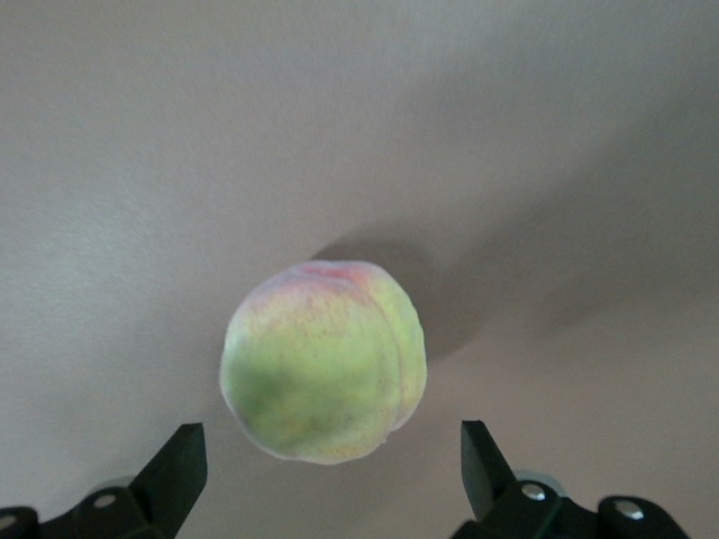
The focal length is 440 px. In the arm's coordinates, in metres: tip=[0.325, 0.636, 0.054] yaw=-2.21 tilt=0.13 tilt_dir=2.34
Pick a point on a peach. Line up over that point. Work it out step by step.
Peach: pixel (326, 359)
Going straight down, the gripper lands at: (333, 429)
Gap right in the image ≈ 0.000 m
Gap up in the image ≈ 0.037 m
Image right, in the arm's axes = (cos(yaw), sin(yaw)) = (cos(-2.21), sin(-2.21)) = (-0.597, -0.803)
Image up, in the arm's axes = (-sin(yaw), cos(yaw)) = (0.803, -0.597)
Move = gap right × image right + gap up × image up = 0.000 × (-0.597, -0.803) + 0.037 × (0.803, -0.597) = (0.030, -0.022) m
Goal = tip + move = (0.325, 0.636) + (0.030, -0.022) = (0.355, 0.614) m
Distance to move = √(0.030² + (-0.022)²) = 0.037 m
Already lined up (within 0.02 m)? 0.037 ≥ 0.02, so no
